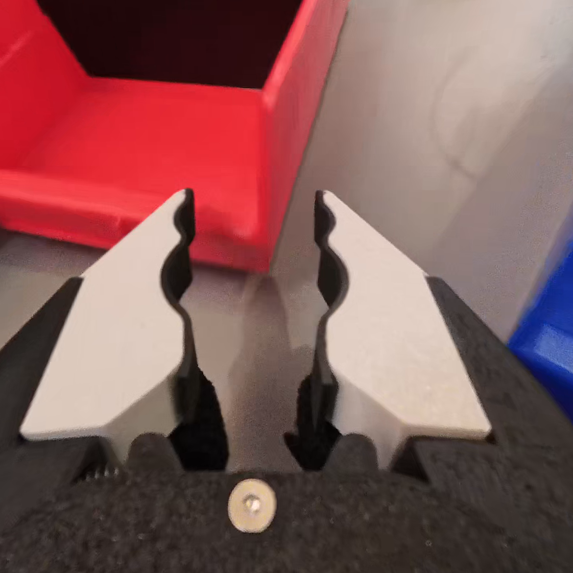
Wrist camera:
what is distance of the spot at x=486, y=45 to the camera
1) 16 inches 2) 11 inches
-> 2
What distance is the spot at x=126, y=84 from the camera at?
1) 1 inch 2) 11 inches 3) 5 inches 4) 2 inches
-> 2
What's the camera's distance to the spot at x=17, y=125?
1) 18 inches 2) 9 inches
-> 2
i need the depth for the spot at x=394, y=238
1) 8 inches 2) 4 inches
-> 1
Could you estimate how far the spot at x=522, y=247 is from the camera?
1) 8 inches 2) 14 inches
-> 1
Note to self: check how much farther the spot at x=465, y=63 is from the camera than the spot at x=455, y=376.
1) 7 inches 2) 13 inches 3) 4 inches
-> 1
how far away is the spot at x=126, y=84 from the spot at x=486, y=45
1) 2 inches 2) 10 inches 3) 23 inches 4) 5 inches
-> 2
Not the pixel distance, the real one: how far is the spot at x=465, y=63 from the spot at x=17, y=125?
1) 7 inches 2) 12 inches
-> 2
